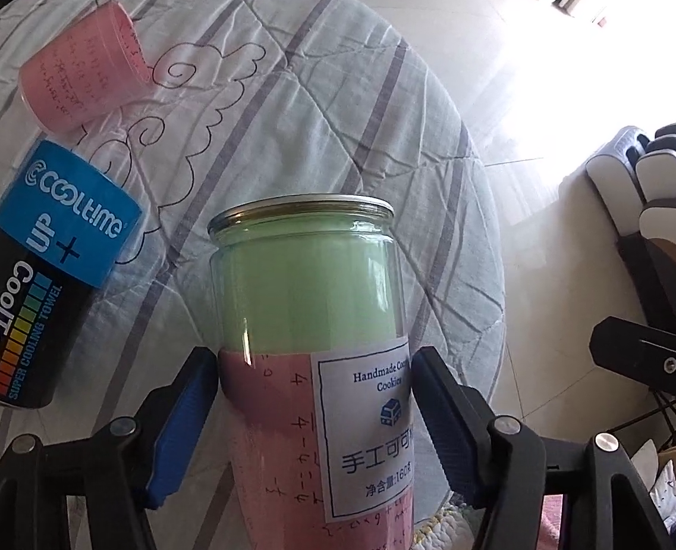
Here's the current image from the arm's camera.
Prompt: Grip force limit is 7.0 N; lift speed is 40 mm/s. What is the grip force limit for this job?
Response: 7.0 N

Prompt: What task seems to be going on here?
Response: The gripper seems to be grasping or placing a clear container on the table.

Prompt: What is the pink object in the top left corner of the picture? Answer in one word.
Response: Cup

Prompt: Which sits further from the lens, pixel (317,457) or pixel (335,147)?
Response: pixel (335,147)

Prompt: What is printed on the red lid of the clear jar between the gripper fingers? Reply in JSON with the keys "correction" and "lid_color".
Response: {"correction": "The lid is not red; it is metallic, and no print can be made out on it.", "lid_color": "metallic"}

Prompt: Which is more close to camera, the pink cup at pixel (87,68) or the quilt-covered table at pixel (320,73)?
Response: the pink cup

